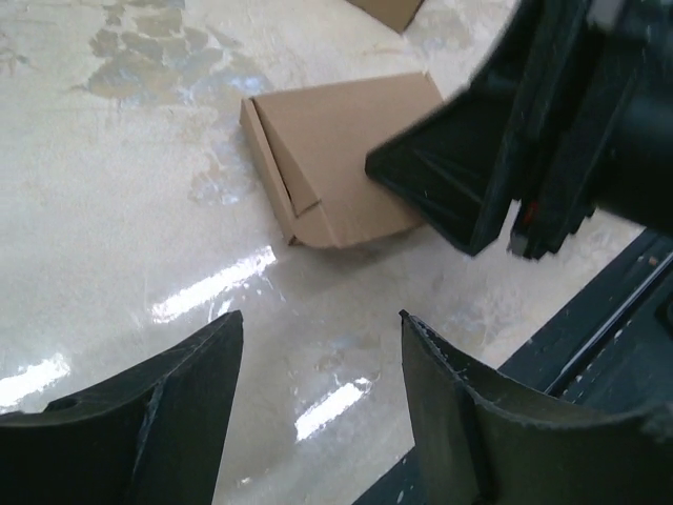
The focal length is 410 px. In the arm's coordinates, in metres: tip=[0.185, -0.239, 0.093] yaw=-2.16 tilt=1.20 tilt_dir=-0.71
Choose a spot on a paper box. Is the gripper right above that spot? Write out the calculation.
Paper box: pixel (311, 137)
Going straight down, the gripper lands at: (278, 349)
Error right in the picture ≈ 0.003 m
Error up in the picture ≈ 0.108 m
Picture right, in the arm's axes = (cos(yaw), sin(yaw)) = (cos(-2.16), sin(-2.16)) = (-0.556, -0.831)
Picture up, in the arm's axes = (-sin(yaw), cos(yaw)) = (0.831, -0.556)
Move = error right × picture right + error up × picture up = 0.003 × (-0.556, -0.831) + 0.108 × (0.831, -0.556) = (0.088, -0.063) m
New position = tip + move = (0.185, -0.239) + (0.088, -0.063) = (0.273, -0.302) m
Distance to move = √(0.088² + (-0.063)²) = 0.108 m
Lined up (within 0.02 m)? 0.108 ≥ 0.02, so no
